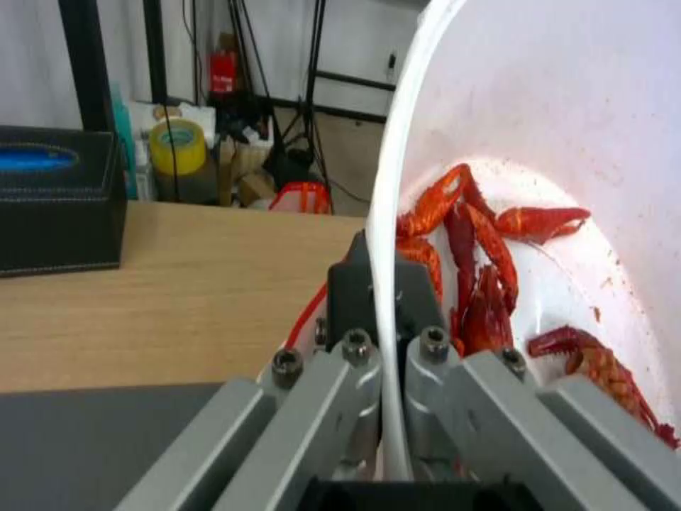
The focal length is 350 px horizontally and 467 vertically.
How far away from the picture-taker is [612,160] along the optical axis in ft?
0.697

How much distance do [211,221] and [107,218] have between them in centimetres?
16.2

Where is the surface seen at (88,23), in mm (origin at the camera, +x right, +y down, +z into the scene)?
(-399, -277, 537)

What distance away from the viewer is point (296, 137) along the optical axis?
2.343m

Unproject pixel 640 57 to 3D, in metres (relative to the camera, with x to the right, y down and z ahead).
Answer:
(0.163, -0.082, 0.185)

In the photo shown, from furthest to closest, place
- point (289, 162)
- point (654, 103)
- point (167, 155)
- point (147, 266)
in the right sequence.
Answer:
point (289, 162) > point (167, 155) > point (147, 266) > point (654, 103)

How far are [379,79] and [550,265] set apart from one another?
2.828m

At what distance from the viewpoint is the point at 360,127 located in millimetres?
2927

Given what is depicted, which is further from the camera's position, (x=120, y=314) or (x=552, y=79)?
(x=120, y=314)

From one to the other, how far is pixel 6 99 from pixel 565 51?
71.0cm

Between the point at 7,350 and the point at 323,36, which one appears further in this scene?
the point at 323,36

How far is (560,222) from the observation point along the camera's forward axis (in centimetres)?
22.5

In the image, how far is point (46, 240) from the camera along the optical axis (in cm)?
41.6

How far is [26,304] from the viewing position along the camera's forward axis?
16.11 inches

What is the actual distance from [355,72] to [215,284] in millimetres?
2560

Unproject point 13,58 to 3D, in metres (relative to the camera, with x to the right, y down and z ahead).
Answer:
(-0.498, -0.227, 0.517)

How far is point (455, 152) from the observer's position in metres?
0.213

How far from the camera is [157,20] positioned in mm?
1027

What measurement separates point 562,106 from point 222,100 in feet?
7.423

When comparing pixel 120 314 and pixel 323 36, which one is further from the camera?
pixel 323 36

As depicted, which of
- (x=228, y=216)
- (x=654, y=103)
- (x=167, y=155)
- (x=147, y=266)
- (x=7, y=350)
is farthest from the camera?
(x=167, y=155)

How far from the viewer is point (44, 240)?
41.4cm

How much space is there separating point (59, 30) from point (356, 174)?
194.4 centimetres
